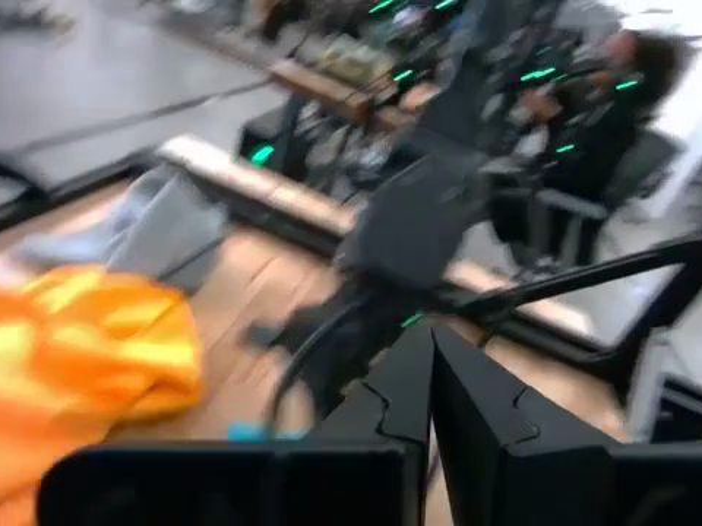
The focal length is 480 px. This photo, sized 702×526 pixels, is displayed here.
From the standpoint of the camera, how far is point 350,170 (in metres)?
2.789

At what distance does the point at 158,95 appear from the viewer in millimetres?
3593

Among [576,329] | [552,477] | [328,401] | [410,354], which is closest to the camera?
[552,477]

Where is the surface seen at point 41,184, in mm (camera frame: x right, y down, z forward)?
(-333, -85, 544)

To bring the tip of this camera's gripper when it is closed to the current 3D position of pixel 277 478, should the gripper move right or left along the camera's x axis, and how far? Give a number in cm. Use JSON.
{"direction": "left", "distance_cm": 2.6}

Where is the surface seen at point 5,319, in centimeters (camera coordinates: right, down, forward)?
(-25.1, 4.1, 36.8)

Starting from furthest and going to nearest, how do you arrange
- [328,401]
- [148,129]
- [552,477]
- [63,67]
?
[63,67] → [148,129] → [328,401] → [552,477]

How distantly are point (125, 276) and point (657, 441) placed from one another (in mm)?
719

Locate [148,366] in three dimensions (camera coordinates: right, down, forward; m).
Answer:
(-0.151, 0.078, 0.370)

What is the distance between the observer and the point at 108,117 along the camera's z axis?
300.9cm

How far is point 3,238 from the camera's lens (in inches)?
19.78

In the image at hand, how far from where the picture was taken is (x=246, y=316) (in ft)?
1.713

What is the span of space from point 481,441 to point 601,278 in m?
0.597

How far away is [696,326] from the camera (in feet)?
10.223

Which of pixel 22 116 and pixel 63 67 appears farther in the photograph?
pixel 63 67

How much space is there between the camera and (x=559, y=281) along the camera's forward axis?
0.598 m

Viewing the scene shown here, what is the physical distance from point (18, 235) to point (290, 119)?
142.8 centimetres

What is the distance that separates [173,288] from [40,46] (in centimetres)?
402.0

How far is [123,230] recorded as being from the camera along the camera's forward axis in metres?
0.517

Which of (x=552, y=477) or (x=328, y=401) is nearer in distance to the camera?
(x=552, y=477)

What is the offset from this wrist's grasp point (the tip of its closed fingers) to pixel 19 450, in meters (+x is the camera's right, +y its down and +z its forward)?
(-0.221, 0.095, 0.197)

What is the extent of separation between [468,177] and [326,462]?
0.250 metres

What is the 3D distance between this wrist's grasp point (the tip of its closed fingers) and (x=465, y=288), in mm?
602

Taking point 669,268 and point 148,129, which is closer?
point 669,268

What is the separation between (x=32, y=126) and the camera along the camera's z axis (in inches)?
102.82

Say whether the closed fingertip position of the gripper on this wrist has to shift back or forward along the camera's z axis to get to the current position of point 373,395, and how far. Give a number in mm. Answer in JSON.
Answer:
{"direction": "back", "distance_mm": 37}

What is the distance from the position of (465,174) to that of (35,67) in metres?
3.843
